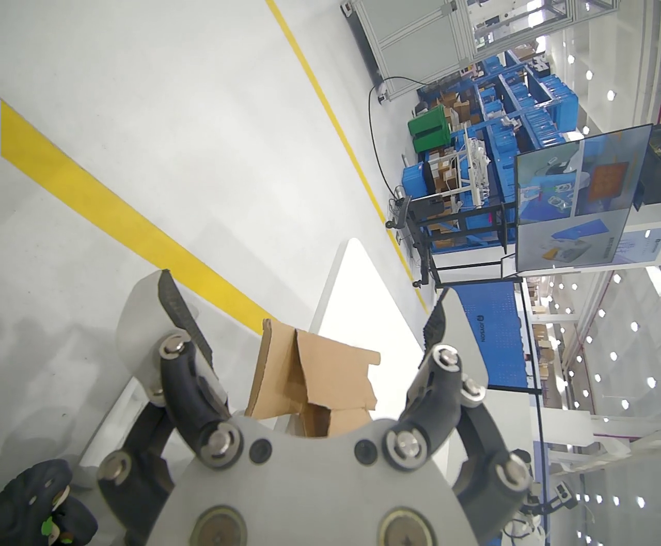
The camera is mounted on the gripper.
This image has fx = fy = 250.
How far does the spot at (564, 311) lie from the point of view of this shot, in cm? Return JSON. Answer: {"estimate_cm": 428.0}
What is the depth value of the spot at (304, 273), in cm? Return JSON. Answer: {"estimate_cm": 126.3}
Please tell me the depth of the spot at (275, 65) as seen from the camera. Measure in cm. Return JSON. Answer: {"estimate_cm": 121.5}
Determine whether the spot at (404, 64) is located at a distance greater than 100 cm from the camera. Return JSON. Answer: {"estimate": true}
